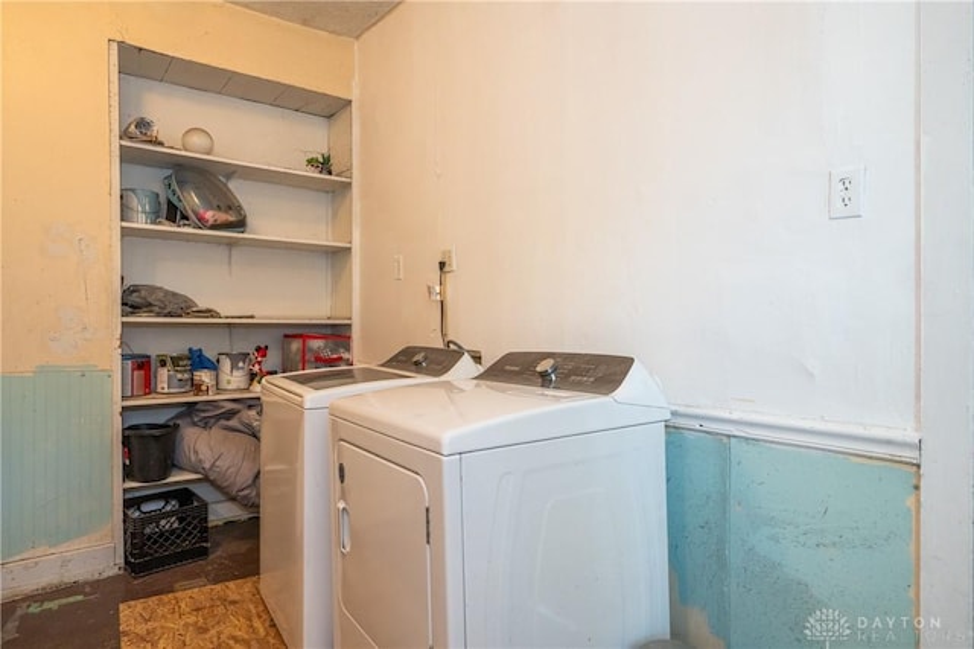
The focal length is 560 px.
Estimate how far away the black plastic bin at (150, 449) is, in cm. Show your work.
Endpoints: (150, 423), (150, 483)
Physical span ≈ 28.0 cm
Span in the image = 483 - 423 = 60 px
Depth = focal length × physical span / span in the image = 560 × 28.0 / 60 = 261.3 cm
